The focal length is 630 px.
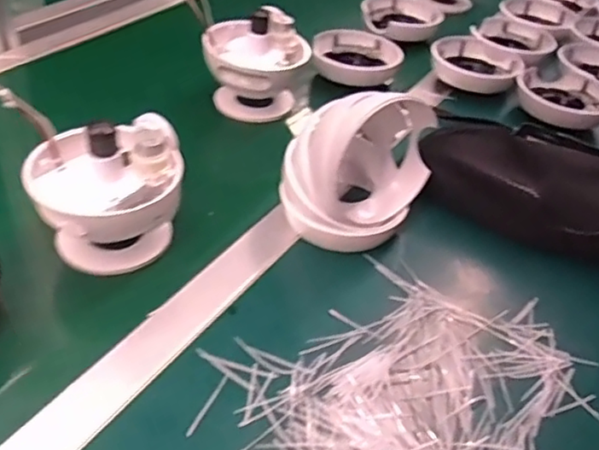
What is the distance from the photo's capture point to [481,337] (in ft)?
1.633

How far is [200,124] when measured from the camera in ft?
2.520

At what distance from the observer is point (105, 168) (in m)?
0.510

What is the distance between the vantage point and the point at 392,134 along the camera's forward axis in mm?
591

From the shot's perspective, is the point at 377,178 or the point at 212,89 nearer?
the point at 377,178

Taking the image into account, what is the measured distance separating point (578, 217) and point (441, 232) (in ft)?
0.416

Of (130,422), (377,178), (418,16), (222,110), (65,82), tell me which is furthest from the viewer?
(418,16)

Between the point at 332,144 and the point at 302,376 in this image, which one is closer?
the point at 302,376

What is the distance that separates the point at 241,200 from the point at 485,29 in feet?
1.508

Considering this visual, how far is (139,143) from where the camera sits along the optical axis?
505mm

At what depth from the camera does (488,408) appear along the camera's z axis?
1.471ft

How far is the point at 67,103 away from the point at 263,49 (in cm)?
29.9

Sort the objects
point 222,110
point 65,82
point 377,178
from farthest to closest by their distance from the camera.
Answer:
point 65,82 > point 222,110 > point 377,178

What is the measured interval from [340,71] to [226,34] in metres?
0.150

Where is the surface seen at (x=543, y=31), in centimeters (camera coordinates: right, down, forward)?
(36.1, -28.6, 92.2)

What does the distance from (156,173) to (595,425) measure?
379 mm

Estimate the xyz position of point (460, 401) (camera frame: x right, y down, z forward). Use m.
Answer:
(0.114, 0.125, 0.449)

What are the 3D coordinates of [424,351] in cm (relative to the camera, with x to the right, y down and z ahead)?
(9.4, 9.5, 47.8)

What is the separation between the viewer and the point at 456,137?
618mm

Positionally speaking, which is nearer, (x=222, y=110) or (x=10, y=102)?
(x=10, y=102)

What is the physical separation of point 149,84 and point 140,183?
12.43 inches

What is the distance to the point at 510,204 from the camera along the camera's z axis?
0.606 metres

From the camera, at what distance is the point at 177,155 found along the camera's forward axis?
531 millimetres
